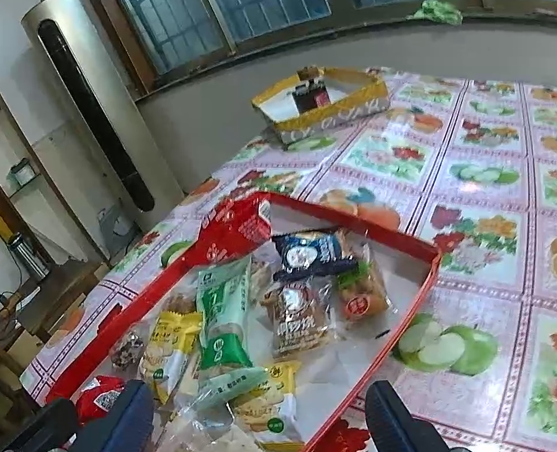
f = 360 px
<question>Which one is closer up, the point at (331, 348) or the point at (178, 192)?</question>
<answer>The point at (331, 348)</answer>
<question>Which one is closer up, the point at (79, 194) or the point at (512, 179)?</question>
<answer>The point at (512, 179)</answer>
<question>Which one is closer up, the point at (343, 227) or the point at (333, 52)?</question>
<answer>The point at (343, 227)</answer>
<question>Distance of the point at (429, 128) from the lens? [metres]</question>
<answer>About 0.476 m</answer>
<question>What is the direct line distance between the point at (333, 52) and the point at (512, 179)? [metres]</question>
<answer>About 1.240 m</answer>
